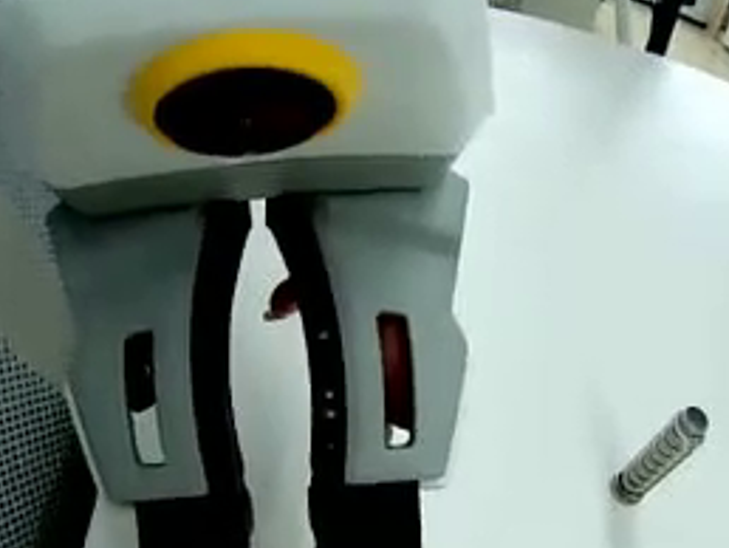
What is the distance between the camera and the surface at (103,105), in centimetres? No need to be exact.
7 cm
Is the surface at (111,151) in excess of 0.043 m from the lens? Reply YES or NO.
YES
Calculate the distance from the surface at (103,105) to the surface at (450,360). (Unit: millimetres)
79 mm
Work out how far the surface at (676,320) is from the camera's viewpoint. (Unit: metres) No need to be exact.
0.32 m
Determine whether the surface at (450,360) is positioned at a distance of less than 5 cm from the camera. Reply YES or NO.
NO
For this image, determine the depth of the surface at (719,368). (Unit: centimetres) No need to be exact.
30 cm
